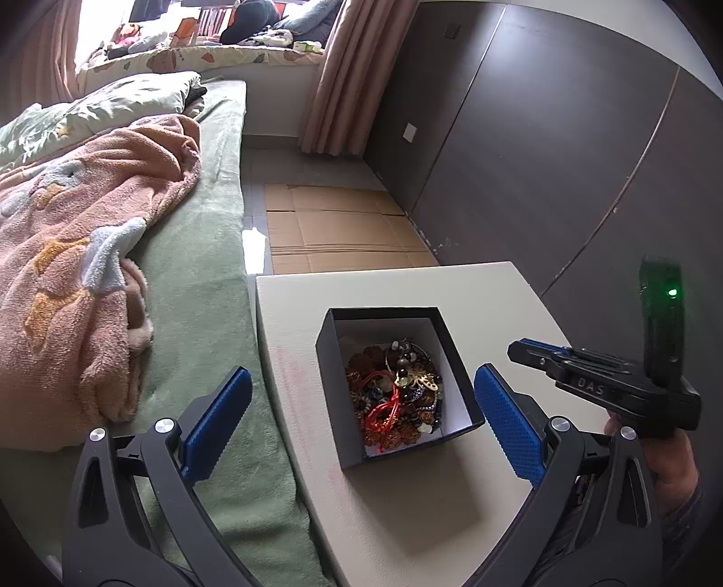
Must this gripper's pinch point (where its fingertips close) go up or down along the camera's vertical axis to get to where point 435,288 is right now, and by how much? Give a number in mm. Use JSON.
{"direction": "up", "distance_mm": 35}

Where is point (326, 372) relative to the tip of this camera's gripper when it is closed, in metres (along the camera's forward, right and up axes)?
(0.087, -0.028, -0.034)

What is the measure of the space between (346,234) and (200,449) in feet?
3.700

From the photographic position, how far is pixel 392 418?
19.5 centimetres

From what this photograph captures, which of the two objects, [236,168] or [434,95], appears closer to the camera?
[236,168]

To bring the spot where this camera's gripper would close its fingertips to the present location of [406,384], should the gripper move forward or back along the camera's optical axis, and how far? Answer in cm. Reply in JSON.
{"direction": "forward", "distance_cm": 8.6}

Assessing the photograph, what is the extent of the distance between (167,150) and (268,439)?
45.9 centimetres

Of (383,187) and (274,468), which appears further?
(383,187)

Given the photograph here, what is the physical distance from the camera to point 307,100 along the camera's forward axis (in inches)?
53.17

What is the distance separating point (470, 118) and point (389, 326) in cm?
107.9

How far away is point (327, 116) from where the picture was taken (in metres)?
1.349

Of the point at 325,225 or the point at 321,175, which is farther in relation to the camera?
the point at 321,175

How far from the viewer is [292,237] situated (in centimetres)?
104.8

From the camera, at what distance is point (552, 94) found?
1.863ft

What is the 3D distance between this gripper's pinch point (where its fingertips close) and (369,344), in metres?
0.116

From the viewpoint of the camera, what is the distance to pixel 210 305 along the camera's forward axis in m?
0.251

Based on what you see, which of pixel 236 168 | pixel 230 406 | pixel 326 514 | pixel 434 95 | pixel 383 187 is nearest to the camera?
pixel 230 406

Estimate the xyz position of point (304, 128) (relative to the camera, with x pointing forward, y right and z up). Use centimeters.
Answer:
(141.4, -33.3, 94.4)

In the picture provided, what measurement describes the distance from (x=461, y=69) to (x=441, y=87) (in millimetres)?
153

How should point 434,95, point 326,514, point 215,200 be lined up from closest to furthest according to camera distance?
1. point 326,514
2. point 215,200
3. point 434,95

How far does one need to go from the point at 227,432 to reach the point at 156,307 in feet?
0.712

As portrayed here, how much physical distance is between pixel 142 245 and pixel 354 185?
1.331 meters

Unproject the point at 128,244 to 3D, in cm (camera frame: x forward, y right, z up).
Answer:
(20.9, -24.2, 4.6)

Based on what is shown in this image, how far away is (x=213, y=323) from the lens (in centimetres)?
24.0

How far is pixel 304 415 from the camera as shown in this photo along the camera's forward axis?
0.208 metres

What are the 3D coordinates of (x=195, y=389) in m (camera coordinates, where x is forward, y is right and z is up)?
(0.192, -0.140, -0.084)

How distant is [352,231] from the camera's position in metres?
1.172
